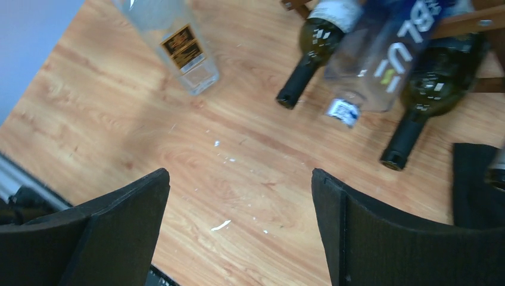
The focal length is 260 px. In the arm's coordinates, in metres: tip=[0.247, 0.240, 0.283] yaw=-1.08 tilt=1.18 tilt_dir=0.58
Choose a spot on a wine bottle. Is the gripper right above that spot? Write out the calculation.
Wine bottle: at (332, 18)
Where the gripper would land: (282, 204)
Offset right in the image ≈ 0.083 m
Offset up in the image ≈ 0.224 m
Image right, in the arm's axes = (cos(yaw), sin(yaw)) = (cos(-1.08), sin(-1.08)) = (0.471, -0.882)
Image up, in the arm's axes = (-sin(yaw), cos(yaw)) = (0.882, 0.471)
Move = offset right × image right + offset up × image up = 0.083 × (0.471, -0.882) + 0.224 × (0.882, 0.471) = (0.237, 0.032) m
Target = tip + move = (0.247, 0.240) + (0.237, 0.032) = (0.484, 0.272) m
Distance to move = √(0.237² + 0.032²) = 0.239 m
Lined up (within 0.02 m)? 0.239 ≥ 0.02, so no
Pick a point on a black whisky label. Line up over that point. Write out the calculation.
Black whisky label: at (181, 46)
Where the gripper would land: (282, 204)
Offset right in the image ≈ -0.112 m
Offset up in the image ≈ 0.194 m
Image right, in the arm's axes = (cos(yaw), sin(yaw)) = (cos(-1.08), sin(-1.08)) = (0.471, -0.882)
Image up, in the arm's axes = (-sin(yaw), cos(yaw)) = (0.882, 0.471)
Move = offset right × image right + offset up × image up = -0.112 × (0.471, -0.882) + 0.194 × (0.882, 0.471) = (0.118, 0.190) m
Target = tip + move = (0.247, 0.240) + (0.118, 0.190) = (0.365, 0.430) m
Distance to move = √(0.118² + 0.190²) = 0.224 m
Lined up before moving (within 0.02 m)? 0.224 ≥ 0.02, so no
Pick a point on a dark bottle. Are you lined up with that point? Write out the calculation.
Dark bottle: at (442, 80)
Where the gripper would land: (282, 204)
Offset right in the image ≈ 0.197 m
Offset up in the image ≈ 0.127 m
Image right, in the arm's axes = (cos(yaw), sin(yaw)) = (cos(-1.08), sin(-1.08)) = (0.471, -0.882)
Image up, in the arm's axes = (-sin(yaw), cos(yaw)) = (0.882, 0.471)
Move = offset right × image right + offset up × image up = 0.197 × (0.471, -0.882) + 0.127 × (0.882, 0.471) = (0.205, -0.114) m
Target = tip + move = (0.247, 0.240) + (0.205, -0.114) = (0.452, 0.126) m
Distance to move = √(0.205² + (-0.114)²) = 0.235 m
Lined up (within 0.02 m)? 0.235 ≥ 0.02, so no
